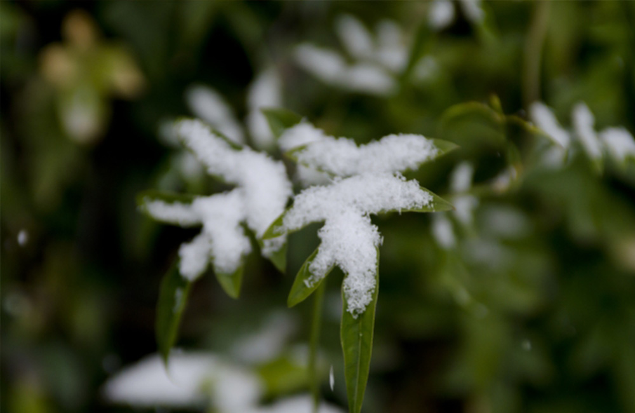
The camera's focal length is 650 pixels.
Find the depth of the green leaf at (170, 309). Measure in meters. 0.18 meters from the camera.
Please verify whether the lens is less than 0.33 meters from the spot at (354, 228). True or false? true
